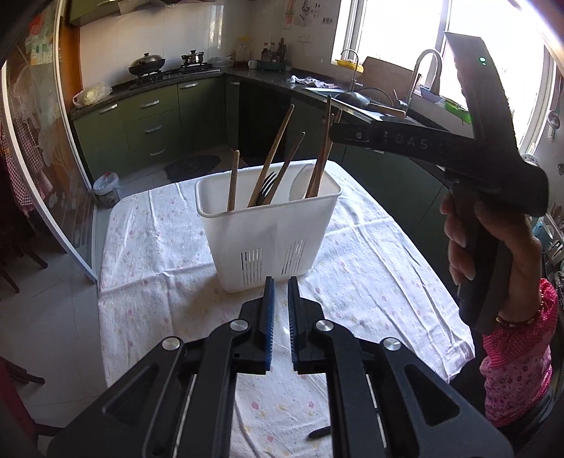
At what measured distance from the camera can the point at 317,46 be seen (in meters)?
1.19

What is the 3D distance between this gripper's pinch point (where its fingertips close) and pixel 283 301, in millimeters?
179

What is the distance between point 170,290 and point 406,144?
329 mm

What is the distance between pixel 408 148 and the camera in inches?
4.11

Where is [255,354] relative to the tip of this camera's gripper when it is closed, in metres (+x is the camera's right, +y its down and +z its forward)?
(-0.009, 0.010, -0.062)

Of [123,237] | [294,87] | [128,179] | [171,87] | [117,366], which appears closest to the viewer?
[117,366]

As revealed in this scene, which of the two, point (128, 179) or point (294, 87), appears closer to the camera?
point (294, 87)

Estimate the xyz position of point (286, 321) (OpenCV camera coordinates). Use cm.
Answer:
(0.8, 12.4, 27.8)

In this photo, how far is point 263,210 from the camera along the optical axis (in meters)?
0.20

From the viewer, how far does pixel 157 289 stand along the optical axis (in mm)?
282

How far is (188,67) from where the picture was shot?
4.372 feet

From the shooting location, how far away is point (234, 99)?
1410 millimetres

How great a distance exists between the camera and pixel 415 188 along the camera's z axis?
24.22 inches

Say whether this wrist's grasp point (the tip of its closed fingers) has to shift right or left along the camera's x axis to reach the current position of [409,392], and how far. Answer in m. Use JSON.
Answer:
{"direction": "right", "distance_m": 0.038}

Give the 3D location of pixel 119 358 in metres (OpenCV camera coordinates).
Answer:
(-0.223, 0.177, 0.198)

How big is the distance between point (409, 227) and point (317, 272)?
550 millimetres

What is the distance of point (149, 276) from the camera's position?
29.0cm

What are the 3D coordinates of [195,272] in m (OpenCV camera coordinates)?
(-0.131, 0.063, 0.311)

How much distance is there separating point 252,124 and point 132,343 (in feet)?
4.73

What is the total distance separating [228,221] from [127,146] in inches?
69.22

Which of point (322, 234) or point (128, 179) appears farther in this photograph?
point (128, 179)

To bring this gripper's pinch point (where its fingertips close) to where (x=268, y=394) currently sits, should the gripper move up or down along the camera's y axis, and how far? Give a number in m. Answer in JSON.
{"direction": "down", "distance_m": 0.164}

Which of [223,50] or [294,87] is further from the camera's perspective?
[223,50]

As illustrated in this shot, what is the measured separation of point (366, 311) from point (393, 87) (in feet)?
3.94

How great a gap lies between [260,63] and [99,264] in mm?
1969

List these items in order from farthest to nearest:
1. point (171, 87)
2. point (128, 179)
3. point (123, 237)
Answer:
point (128, 179) → point (171, 87) → point (123, 237)

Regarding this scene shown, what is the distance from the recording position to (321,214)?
0.23 metres
